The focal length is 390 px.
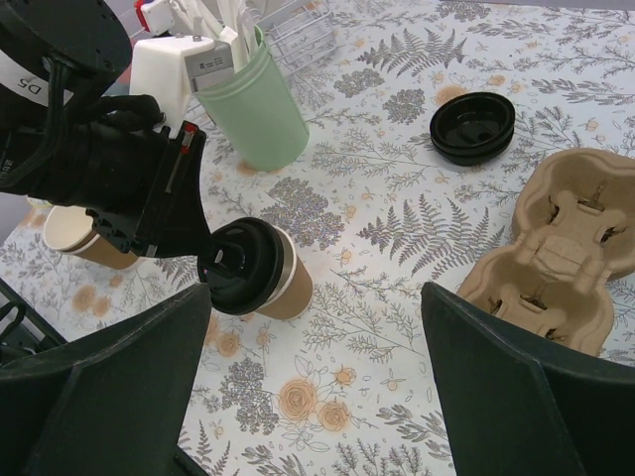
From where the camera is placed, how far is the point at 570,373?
65mm

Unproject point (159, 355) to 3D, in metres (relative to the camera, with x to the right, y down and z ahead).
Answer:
(-0.042, 0.030, 0.103)

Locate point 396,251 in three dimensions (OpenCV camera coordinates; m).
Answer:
(0.087, 0.010, 0.433)

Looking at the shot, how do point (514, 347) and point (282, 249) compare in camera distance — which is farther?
point (282, 249)

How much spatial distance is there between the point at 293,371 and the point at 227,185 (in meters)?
0.282

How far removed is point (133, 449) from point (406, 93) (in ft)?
1.745

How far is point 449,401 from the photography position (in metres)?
0.117

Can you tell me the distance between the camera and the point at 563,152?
1.138 feet

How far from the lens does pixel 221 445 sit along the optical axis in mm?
399

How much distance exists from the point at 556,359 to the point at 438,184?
15.66 inches

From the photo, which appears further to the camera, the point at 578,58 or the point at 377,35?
the point at 377,35

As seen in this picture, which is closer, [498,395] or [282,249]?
[498,395]

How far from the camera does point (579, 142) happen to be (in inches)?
16.54

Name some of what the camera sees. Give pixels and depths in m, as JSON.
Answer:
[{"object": "cup", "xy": [293, 286], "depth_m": 0.368}]

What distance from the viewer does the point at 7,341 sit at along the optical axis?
1.828ft

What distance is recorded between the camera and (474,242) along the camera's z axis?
1.340 feet

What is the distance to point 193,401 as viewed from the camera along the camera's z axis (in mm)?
430

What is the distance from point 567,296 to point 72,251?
1.694 feet
